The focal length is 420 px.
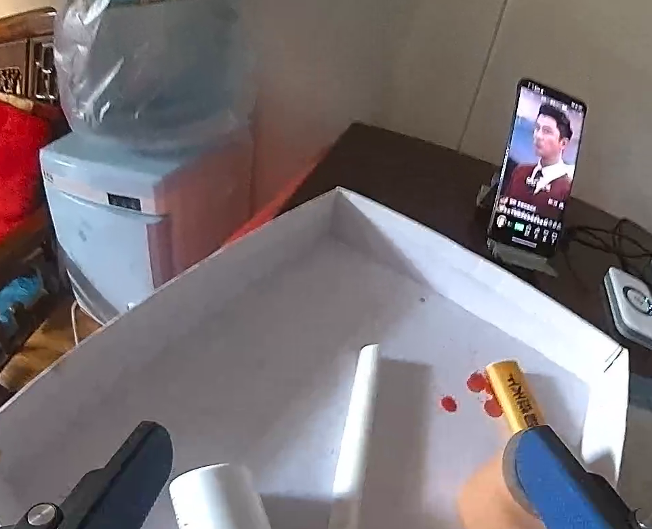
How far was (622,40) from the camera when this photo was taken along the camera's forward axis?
422mm

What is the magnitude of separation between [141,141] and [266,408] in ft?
1.37

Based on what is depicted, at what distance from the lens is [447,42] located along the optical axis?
523mm

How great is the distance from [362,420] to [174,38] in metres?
0.47

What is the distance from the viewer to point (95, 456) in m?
0.17

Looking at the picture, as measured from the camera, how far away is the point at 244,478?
0.481ft

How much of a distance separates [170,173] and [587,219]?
0.55 m

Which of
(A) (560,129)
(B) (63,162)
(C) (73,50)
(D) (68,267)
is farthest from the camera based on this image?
(D) (68,267)

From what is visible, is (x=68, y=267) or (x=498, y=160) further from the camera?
(x=68, y=267)

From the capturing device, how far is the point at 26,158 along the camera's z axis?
655mm

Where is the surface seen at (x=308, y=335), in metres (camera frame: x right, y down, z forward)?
(-0.011, 0.043, 0.254)

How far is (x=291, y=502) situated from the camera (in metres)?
0.17

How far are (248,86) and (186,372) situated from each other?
47.7 cm

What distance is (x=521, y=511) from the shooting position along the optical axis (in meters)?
0.13

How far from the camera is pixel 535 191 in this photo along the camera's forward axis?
34.6cm

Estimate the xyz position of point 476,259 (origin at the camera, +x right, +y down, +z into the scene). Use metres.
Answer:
(0.107, -0.005, 0.284)

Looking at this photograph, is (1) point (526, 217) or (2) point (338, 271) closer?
(2) point (338, 271)
